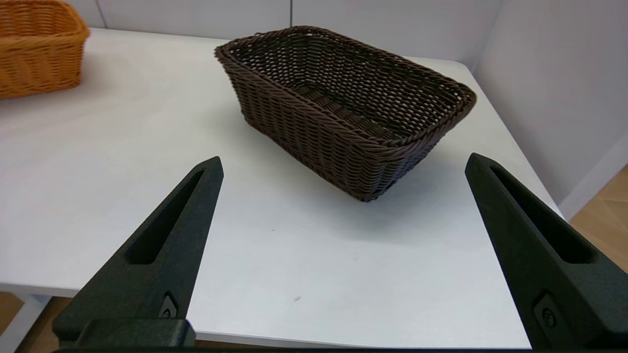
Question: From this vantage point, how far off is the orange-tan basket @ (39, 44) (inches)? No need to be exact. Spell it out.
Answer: seventeen inches

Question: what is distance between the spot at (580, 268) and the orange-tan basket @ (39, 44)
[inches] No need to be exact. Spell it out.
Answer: twenty-three inches

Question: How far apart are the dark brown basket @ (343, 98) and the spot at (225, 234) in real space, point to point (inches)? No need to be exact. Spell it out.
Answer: eleven inches

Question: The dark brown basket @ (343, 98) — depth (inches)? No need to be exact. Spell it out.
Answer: nineteen inches

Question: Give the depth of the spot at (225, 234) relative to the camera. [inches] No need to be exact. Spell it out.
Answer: twelve inches

